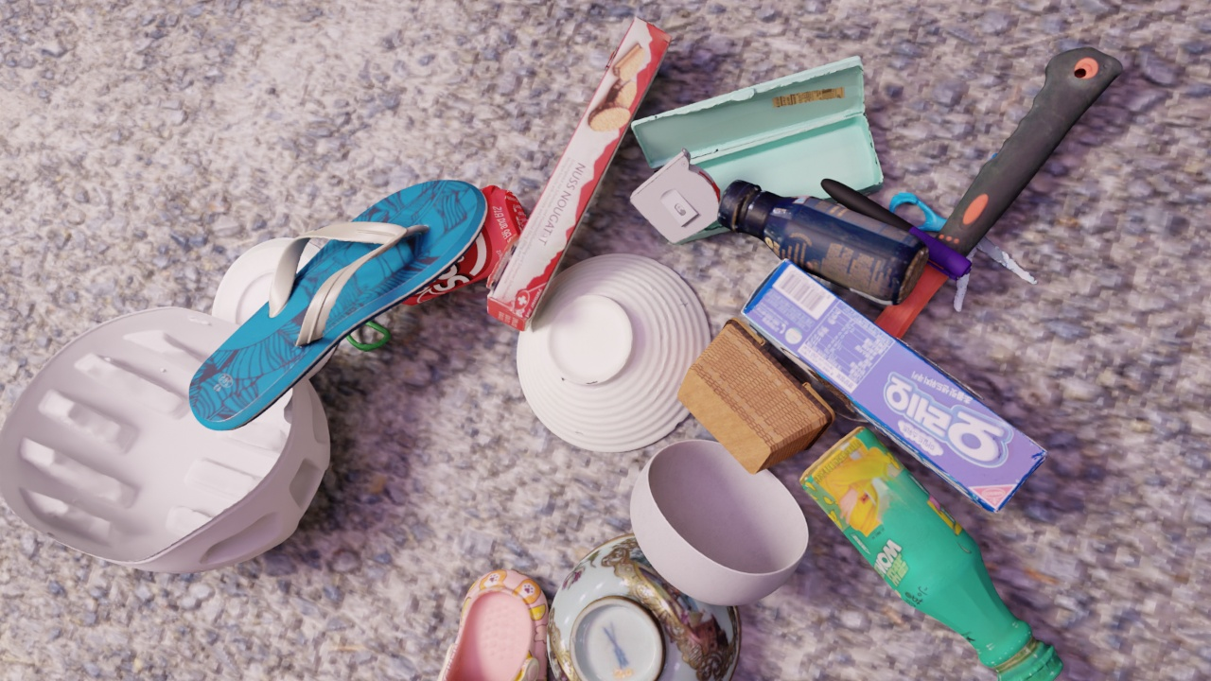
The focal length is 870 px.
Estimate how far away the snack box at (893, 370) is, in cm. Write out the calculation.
Edge pixels: (761, 285), (1022, 484)
Actual size ≈ 24.0 cm
Size in pixels = √((1022 - 761)² + (484 - 285)²) = 328 px
Distance from the camera = focal length · actual size / size in pixels = 870 · 24.0 / 328 = 63.7 cm
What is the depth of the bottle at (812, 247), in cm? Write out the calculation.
Edge pixels: (720, 197), (918, 278)
Actual size ≈ 16.4 cm
Size in pixels = √((918 - 720)² + (278 - 197)²) = 214 px
Distance from the camera = focal length · actual size / size in pixels = 870 · 16.4 / 214 = 66.7 cm
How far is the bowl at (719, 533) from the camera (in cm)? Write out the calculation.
Edge pixels: (630, 524), (807, 524)
Actual size ≈ 13.4 cm
Size in pixels = 807 - 630 = 177 px
Distance from the camera = focal length · actual size / size in pixels = 870 · 13.4 / 177 = 65.9 cm
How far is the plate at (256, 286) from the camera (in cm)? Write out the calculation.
Edge pixels: (213, 316), (292, 238)
Actual size ≈ 11.1 cm
Size in pixels = √((292 - 213)² + (316 - 238)²) = 111 px
Distance from the camera = focal length · actual size / size in pixels = 870 · 11.1 / 111 = 87.0 cm
